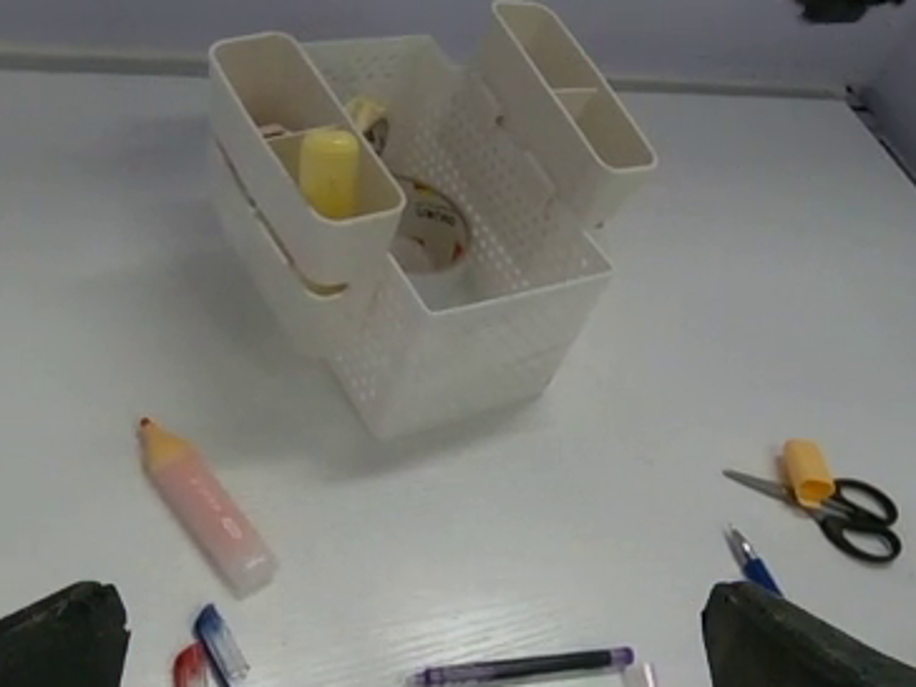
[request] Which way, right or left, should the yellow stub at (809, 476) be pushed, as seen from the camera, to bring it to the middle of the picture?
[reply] Left
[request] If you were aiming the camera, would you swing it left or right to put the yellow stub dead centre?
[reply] Right
